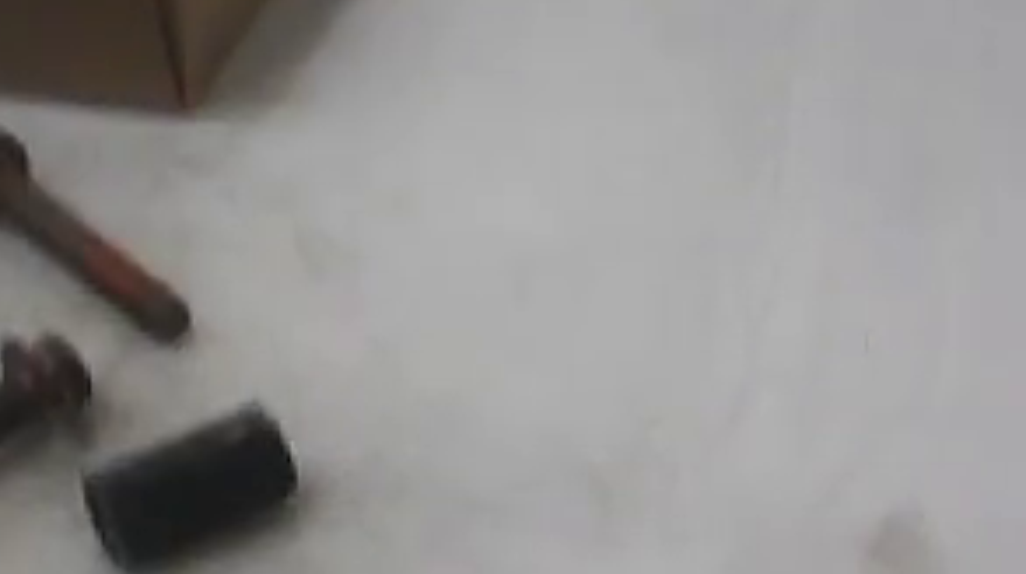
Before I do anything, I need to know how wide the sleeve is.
Something like 2.3 cm.

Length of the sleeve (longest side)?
I'd put the sleeve at 3.9 cm.

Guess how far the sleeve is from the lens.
Its depth is about 32.7 cm.

